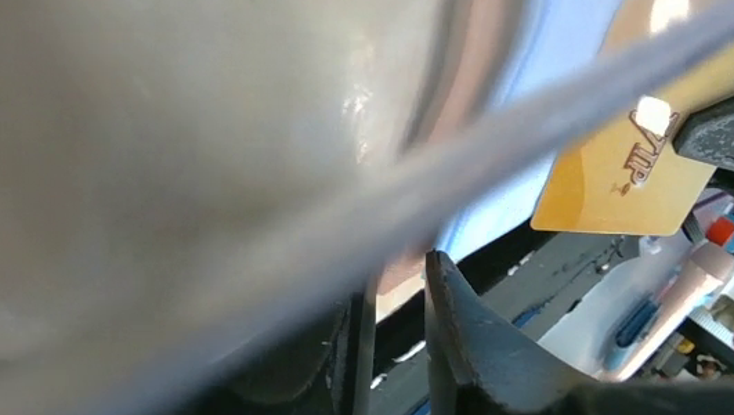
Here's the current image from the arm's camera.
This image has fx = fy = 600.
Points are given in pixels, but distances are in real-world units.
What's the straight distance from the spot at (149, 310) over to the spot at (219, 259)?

approximately 15 mm

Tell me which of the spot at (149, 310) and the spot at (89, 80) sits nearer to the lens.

the spot at (89, 80)

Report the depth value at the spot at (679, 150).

approximately 175 mm

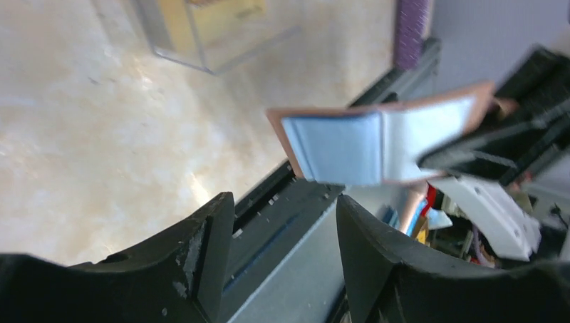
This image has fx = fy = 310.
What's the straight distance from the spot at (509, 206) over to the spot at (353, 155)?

approximately 372 mm

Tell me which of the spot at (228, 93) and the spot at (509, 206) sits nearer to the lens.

the spot at (228, 93)

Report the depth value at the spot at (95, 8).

approximately 183 mm

